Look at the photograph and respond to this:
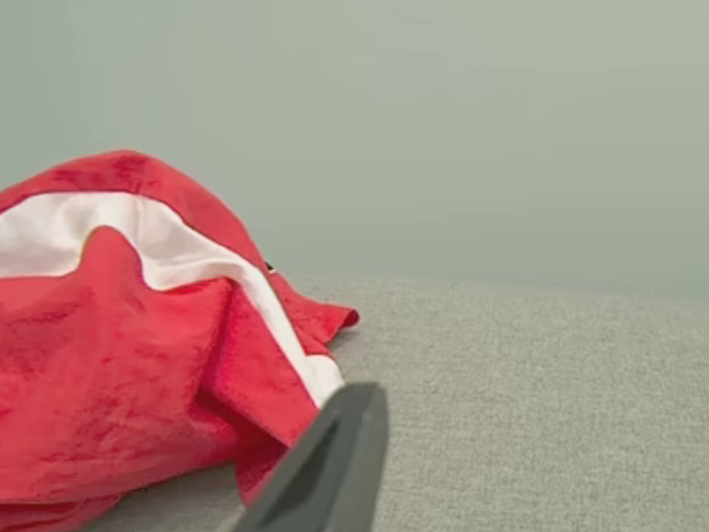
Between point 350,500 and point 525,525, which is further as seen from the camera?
point 525,525

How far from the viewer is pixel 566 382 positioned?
371 mm

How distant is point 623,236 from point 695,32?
0.595 ft

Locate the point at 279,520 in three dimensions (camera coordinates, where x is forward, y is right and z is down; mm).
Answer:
(86, -7, 25)

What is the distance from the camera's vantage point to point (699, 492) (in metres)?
0.29

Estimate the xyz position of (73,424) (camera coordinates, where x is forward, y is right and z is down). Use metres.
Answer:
(0.274, -0.082, 0.048)

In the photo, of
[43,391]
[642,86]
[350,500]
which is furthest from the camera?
[642,86]

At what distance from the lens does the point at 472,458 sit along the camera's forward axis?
324 mm

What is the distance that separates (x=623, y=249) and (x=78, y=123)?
493 millimetres

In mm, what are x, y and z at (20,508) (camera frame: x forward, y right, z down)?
(277, -100, 74)

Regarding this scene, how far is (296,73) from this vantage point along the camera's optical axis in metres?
0.77

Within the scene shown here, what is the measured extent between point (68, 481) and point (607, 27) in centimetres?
57.7

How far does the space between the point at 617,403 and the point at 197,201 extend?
18.9cm

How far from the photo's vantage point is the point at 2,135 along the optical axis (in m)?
0.86

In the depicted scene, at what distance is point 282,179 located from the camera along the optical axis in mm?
812

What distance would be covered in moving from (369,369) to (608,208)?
429mm

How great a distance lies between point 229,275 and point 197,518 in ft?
0.29

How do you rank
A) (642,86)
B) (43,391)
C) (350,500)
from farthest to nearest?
(642,86), (43,391), (350,500)

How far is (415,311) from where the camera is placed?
0.46 meters

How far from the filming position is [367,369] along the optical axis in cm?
39.5

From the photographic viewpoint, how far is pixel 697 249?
74.6cm

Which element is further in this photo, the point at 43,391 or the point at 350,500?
the point at 43,391
